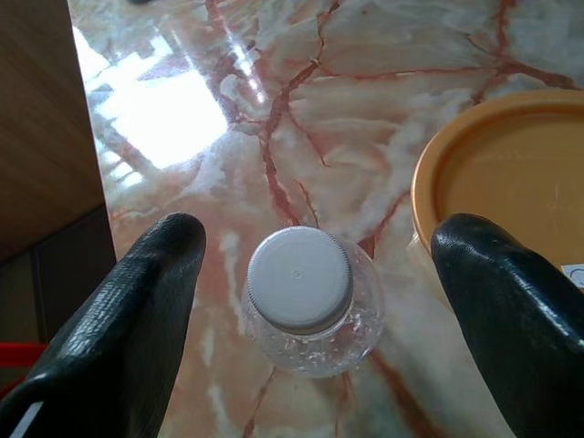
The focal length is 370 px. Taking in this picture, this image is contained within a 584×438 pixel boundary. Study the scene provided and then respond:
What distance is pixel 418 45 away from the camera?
12.10 inches

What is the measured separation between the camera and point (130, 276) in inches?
2.71

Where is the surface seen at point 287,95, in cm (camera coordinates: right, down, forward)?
(-0.7, -10.0, 31.5)

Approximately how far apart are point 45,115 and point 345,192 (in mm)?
1038

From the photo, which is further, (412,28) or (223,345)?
(412,28)

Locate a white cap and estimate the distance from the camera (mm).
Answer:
(300, 278), 96 mm

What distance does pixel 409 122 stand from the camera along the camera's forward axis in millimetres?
269

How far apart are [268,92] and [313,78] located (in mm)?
41

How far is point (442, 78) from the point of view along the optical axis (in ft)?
0.93

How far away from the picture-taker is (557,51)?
0.885ft

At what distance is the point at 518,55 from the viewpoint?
0.28 meters

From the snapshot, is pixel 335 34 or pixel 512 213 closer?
pixel 512 213

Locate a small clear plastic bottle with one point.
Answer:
(310,302)

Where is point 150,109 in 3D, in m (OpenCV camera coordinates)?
(-0.140, -0.099, 0.355)

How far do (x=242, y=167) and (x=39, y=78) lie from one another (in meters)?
0.91

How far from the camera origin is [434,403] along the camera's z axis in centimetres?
17.9

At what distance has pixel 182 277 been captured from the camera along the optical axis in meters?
0.09
